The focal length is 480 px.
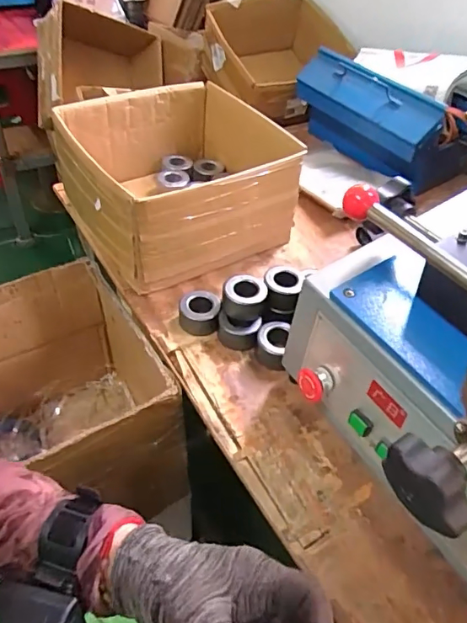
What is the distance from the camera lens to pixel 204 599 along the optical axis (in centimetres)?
28.8

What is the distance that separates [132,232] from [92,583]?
1.470 ft

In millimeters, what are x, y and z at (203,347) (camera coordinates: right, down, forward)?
(-42, 49, 693)

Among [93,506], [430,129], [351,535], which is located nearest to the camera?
[93,506]

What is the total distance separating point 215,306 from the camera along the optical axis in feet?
2.299

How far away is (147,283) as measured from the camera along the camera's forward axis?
72.9cm

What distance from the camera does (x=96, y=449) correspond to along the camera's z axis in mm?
609

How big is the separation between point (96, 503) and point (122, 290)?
0.441 meters

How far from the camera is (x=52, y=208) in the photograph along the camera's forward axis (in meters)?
1.817

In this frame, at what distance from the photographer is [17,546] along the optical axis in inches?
14.13

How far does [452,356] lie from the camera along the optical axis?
47.2 cm

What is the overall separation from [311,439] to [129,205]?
0.379m

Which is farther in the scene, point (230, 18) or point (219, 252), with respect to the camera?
point (230, 18)

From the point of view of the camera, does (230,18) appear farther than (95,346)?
Yes

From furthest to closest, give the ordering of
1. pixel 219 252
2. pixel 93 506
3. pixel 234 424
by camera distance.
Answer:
1. pixel 219 252
2. pixel 234 424
3. pixel 93 506

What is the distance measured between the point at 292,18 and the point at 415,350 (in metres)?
1.193

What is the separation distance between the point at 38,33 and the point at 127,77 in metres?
0.333

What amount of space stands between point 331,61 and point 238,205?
1.662 feet

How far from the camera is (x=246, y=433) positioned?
0.605 meters

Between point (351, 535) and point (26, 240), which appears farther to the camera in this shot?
point (26, 240)

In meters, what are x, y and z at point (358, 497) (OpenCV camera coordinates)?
(0.140, 0.206, 0.558)

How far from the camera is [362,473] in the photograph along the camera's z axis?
1.882 feet

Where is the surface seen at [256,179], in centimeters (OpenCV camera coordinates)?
(3.5, -19.8, 70.9)
